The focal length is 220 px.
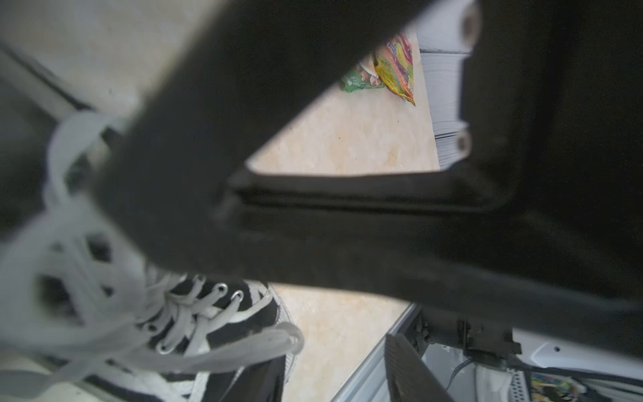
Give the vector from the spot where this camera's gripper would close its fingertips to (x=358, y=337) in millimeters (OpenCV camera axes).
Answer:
(36, 99, 193)

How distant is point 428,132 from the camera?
55.6 cm

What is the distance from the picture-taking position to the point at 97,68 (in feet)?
0.446

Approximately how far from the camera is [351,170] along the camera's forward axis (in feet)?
1.024

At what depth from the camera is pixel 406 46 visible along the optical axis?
16.51 inches

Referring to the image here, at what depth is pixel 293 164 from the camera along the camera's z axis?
238 mm

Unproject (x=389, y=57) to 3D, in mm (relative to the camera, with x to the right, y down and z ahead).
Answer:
(99, -242, 374)

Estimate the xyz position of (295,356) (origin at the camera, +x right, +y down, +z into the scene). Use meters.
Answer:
(-0.033, 0.130, 0.217)

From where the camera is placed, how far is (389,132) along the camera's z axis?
40.3cm

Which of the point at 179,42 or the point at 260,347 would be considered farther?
the point at 179,42

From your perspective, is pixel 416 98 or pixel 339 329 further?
pixel 416 98

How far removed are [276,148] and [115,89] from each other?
0.384 feet

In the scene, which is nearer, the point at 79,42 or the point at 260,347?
the point at 260,347

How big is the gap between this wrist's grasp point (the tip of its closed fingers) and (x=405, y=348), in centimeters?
3.1

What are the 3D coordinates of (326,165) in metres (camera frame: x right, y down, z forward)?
(-0.004, -0.054, 0.275)

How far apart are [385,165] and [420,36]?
0.437m

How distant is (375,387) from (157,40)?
16.07 inches

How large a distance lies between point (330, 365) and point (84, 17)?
32.6cm

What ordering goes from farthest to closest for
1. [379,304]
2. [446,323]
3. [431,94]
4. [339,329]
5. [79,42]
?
[431,94]
[446,323]
[379,304]
[339,329]
[79,42]

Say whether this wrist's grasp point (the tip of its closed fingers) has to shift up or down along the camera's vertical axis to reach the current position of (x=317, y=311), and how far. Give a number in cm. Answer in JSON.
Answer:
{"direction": "down", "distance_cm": 5.0}

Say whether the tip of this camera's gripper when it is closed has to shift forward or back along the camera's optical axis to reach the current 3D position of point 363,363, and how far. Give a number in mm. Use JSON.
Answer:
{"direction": "forward", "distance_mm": 196}

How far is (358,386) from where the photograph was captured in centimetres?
27.9

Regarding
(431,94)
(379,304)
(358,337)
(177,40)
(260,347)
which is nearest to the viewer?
(260,347)

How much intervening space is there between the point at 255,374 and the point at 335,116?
283 millimetres

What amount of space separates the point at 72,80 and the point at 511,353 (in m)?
0.480

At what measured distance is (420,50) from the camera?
0.601m

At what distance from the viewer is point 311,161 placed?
25.8cm
